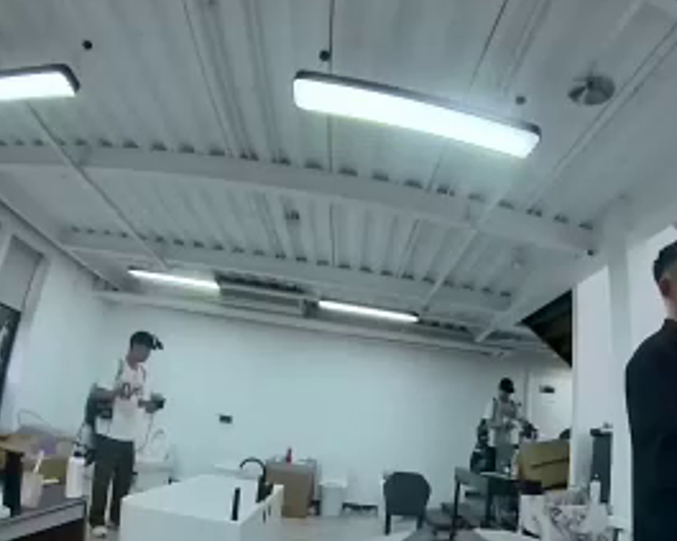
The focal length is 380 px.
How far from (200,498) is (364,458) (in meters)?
2.738

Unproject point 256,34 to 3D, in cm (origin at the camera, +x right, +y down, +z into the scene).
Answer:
(-43.4, -116.3, 185.5)

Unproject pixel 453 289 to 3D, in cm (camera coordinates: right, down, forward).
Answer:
(126.1, 19.2, 414.0)

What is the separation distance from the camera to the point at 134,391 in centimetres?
293.9

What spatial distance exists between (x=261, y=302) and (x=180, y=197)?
6.152ft

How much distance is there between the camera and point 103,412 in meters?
2.802

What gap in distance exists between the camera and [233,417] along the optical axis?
4740 millimetres

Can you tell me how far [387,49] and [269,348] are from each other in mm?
4033

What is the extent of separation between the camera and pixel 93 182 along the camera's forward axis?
3131 millimetres

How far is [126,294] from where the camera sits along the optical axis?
16.947 ft

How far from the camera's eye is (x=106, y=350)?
16.761ft

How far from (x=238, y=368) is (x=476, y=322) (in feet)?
10.203

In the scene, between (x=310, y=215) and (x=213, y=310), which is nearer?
(x=310, y=215)

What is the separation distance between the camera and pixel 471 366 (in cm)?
494.2

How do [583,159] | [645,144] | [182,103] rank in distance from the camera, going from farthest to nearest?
[182,103] → [583,159] → [645,144]

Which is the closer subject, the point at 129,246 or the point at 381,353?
the point at 129,246

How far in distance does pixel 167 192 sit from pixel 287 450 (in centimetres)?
323.2

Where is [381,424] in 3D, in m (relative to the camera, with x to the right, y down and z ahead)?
(0.504, 1.959, 4.620)

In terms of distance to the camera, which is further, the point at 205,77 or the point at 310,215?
the point at 310,215

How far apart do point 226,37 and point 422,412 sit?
4.408 m

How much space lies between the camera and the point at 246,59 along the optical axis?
6.615ft

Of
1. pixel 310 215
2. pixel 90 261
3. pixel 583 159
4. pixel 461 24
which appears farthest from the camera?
pixel 90 261

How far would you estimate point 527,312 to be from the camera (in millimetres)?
3820
